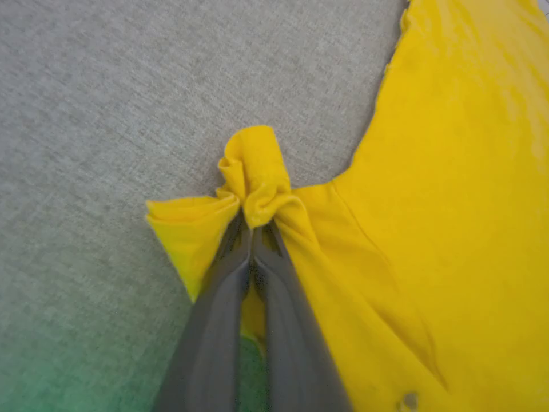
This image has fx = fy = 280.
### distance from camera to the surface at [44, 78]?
about 3.1 in

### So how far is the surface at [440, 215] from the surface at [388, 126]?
about 1.8 in

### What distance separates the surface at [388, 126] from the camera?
about 4.9 in

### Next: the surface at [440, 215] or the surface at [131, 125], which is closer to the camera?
the surface at [131, 125]

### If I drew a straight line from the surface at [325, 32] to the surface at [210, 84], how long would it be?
about 2.4 in

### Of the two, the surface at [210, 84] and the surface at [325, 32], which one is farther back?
the surface at [325, 32]

